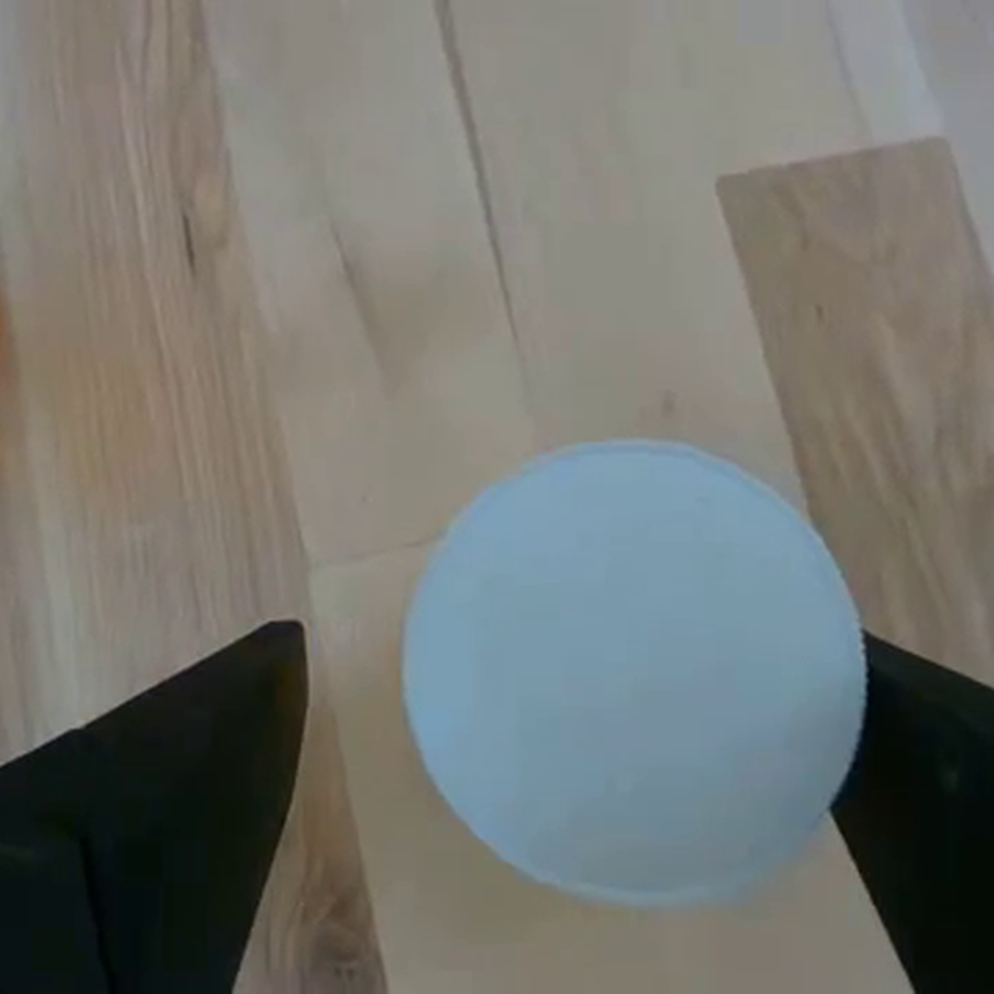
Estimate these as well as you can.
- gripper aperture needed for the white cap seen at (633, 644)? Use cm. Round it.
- 4 cm wide.
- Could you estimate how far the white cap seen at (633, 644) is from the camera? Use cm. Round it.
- Roughly 9 cm from the viewpoint.
